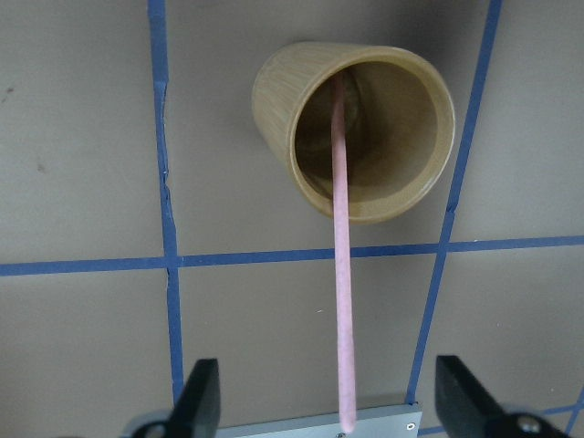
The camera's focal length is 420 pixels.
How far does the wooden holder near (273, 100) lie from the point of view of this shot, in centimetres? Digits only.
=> 22.3
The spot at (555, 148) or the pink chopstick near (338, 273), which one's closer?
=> pink chopstick near (338, 273)
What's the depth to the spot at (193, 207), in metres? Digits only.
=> 0.322
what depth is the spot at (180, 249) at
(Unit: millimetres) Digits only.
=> 333
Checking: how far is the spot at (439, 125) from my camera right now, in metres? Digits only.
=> 0.205
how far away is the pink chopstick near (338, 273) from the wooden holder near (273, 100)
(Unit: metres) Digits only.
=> 0.096
